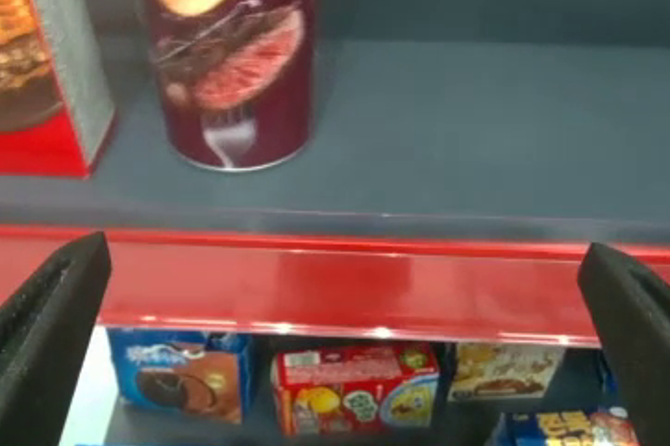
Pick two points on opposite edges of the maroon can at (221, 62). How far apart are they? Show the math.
Real size ≈ 5.9 cm
Endpoints: (152, 62), (311, 62)
Apparent size = 311 − 152 = 159 px
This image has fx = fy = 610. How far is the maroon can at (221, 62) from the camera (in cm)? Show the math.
Depth = focal length × real size ÷ apparent size = 610 × 5.9 ÷ 159 = 22.6 cm
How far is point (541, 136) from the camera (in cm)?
26.0
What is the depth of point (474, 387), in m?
0.606
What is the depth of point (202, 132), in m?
0.236
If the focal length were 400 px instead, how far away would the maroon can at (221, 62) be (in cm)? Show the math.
Depth = focal length × real size ÷ apparent size = 400 × 5.9 ÷ 159 = 14.8 cm
